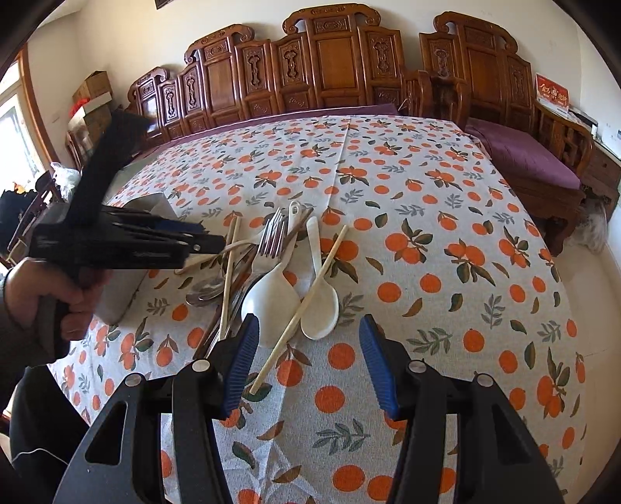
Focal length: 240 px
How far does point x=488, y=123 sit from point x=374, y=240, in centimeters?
Straight line: 118.0 cm.
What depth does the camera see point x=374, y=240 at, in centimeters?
Point x=374, y=240 sits about 24.6 cm away.
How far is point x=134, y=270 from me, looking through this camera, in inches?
The camera is 9.9 in from point x=134, y=270.
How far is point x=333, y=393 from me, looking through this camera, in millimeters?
Looks like 154 mm.
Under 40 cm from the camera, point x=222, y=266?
yes
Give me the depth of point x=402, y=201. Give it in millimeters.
284 mm.
